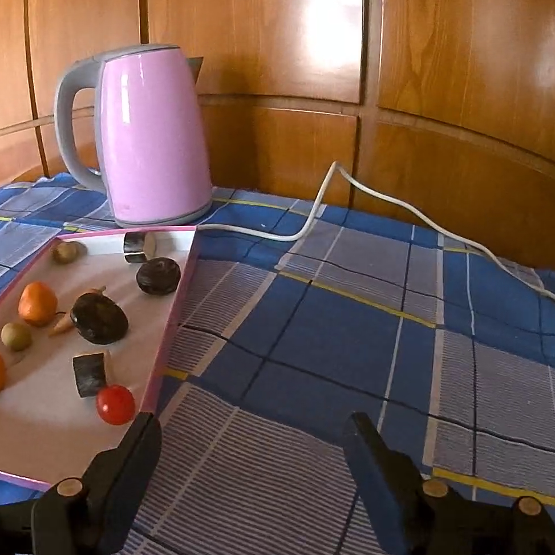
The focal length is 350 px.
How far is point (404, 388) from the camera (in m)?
0.25
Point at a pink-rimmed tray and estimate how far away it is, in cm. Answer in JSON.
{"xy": [35, 433], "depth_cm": 20.2}
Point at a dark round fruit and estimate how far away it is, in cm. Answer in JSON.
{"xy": [159, 276], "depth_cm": 31.3}
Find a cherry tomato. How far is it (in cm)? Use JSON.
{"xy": [114, 402], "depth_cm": 20.2}
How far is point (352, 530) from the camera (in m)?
0.16
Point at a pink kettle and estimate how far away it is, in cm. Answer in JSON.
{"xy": [149, 137], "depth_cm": 36.2}
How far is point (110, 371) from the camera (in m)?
0.23
